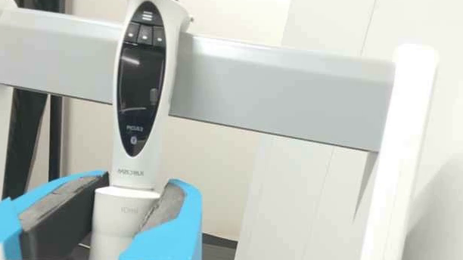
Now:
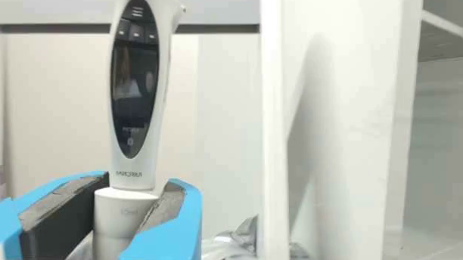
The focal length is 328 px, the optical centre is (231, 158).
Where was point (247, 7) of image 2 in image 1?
[363, 116]
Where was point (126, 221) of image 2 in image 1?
moved
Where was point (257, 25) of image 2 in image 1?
[375, 147]
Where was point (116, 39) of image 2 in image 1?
moved
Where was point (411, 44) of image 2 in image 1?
out of view
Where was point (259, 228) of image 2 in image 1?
out of view
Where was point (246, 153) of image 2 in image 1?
[312, 245]
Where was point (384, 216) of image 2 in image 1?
out of view
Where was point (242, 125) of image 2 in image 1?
[314, 206]
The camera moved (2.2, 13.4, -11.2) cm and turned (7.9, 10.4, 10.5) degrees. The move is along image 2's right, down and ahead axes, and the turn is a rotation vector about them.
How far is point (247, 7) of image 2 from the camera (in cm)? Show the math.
Match in image 1: (363, 116)
Lens distortion: small
Without the rotation = (363, 116) rotated by (-7.9, -10.4, -10.5) degrees = (292, 146)
Disparity in y = 146 − 7 = 139 px
Pixels from centre = 146 − 158 = -12 px
Depth = (focal length × move down − pixels from centre × move ahead) ÷ disparity = (328 × 13.4 − (-12) × (-11.2)) ÷ 139 = (4395.2 − 134.4) ÷ 139 = 4260.8 ÷ 139 = 30.7 cm
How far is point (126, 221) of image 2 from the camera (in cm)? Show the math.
Match in image 1: it moved, so can't triangulate
Estimated depth ≈ 12.3 cm
